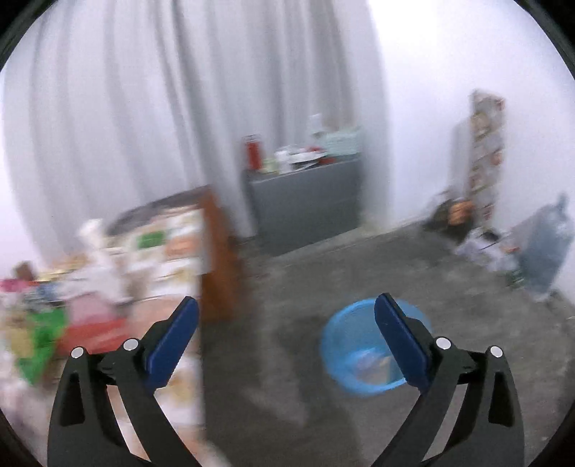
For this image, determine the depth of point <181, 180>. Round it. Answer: 101 centimetres.
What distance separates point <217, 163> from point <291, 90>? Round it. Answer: 59 centimetres.
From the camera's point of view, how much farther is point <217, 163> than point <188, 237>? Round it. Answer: 62 centimetres.
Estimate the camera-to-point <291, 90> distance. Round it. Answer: 105 centimetres.
